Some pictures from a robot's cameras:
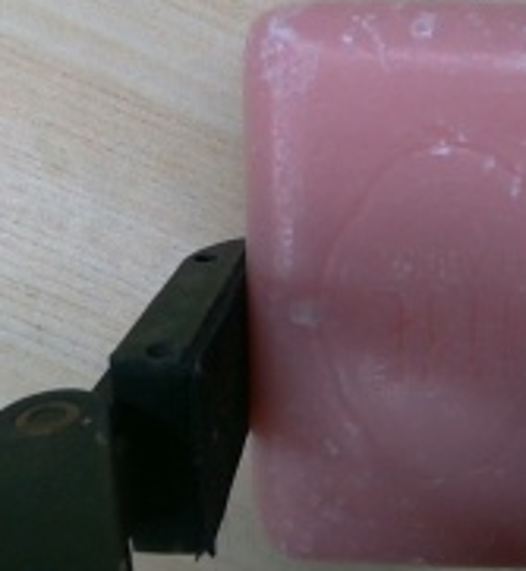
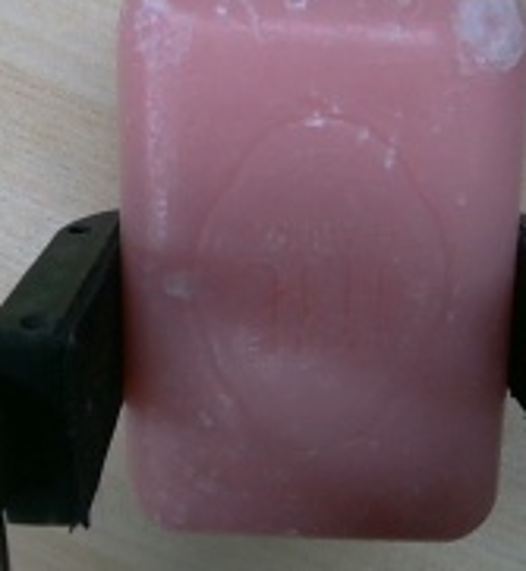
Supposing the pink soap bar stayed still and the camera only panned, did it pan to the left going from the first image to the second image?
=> no
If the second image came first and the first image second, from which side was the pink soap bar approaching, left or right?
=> left
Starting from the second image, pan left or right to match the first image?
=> left
